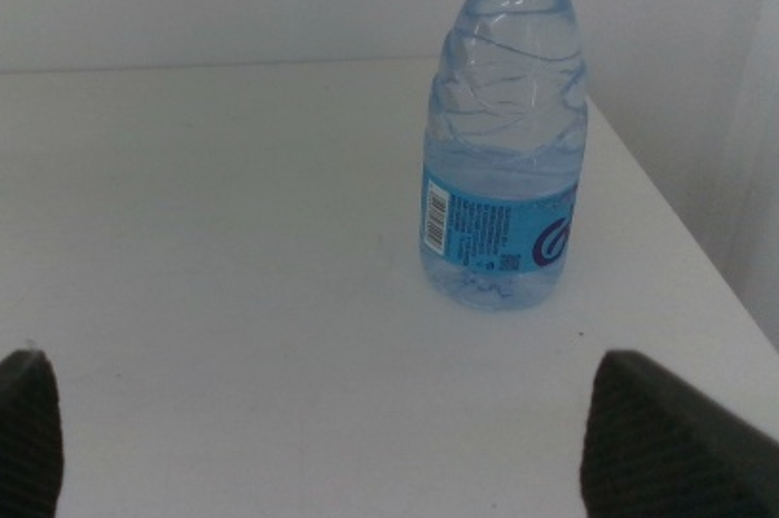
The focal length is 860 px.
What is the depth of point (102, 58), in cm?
62.6
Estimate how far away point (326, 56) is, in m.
0.633
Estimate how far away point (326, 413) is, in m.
0.343
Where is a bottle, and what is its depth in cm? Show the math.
Position in the image: (510, 102)
Endpoints: (429, 99), (586, 119)
Apparent size = sqrt((586 - 429)**2 + (119 - 99)**2) = 158 px
Physical size ~ 6.3 cm
Distance = focal length * physical size / apparent size = 860 * 6.3 / 158 = 34.3 cm
